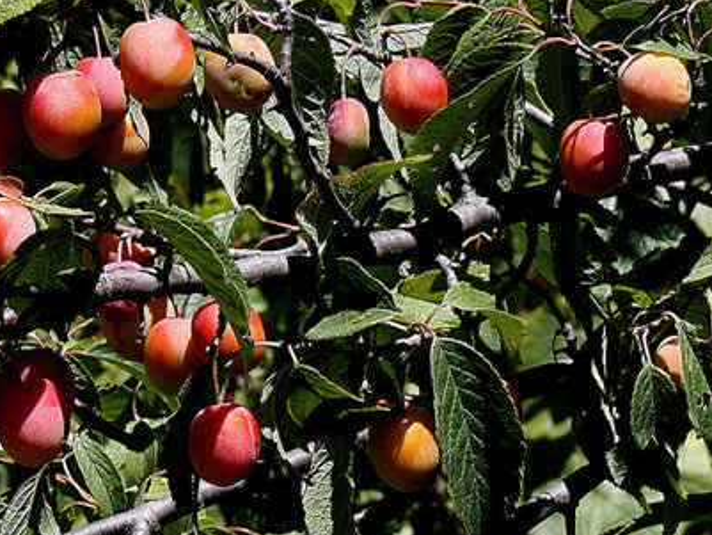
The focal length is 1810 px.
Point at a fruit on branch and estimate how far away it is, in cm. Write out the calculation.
Location: (157, 63)
Edges: (153, 18), (162, 109)
Size in the image = √((162 − 153)² + (109 − 18)²) = 91 px
Real size ≈ 3.2 cm
Depth = focal length × real size / size in the image = 1810 × 3.2 / 91 = 63.6 cm
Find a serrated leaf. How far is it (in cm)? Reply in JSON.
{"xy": [476, 438], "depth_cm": 65.4}
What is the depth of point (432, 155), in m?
0.672
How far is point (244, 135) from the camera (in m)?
0.739
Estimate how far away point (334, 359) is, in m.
0.705
